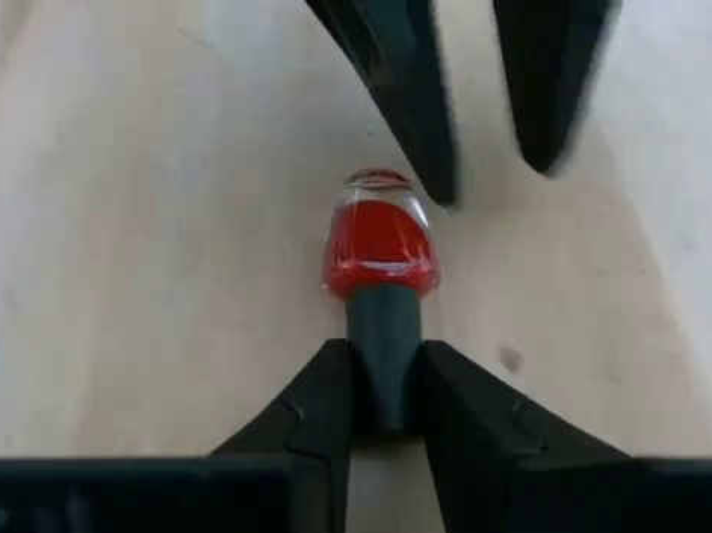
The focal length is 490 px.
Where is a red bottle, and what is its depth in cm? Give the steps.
Position in the image: (380, 251)
Edge pixels: (329, 236), (427, 230)
Size in pixels = sqrt((427 - 329)**2 + (236 - 230)**2) = 98 px
Real size ~ 2.1 cm
Distance = focal length * real size / size in pixels = 490 * 2.1 / 98 = 10.5 cm
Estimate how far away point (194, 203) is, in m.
0.12
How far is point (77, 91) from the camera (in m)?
0.13
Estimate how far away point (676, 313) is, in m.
0.12
